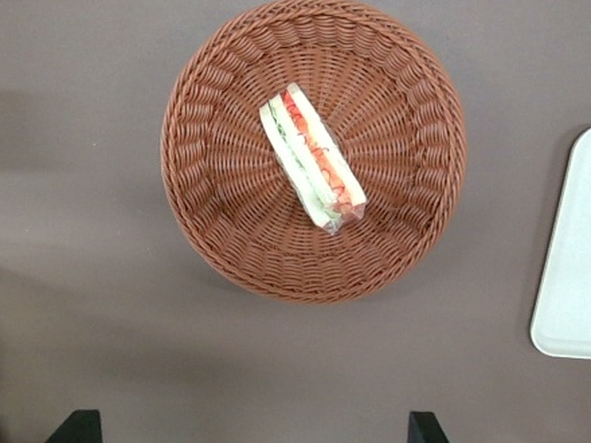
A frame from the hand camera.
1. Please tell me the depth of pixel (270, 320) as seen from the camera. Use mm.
around 604mm
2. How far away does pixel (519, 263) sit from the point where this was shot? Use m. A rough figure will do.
around 0.58m
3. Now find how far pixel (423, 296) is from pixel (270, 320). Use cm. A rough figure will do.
around 18cm
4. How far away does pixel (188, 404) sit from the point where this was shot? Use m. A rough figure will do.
around 0.63m
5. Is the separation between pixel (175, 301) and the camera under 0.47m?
no
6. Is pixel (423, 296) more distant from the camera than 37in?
no
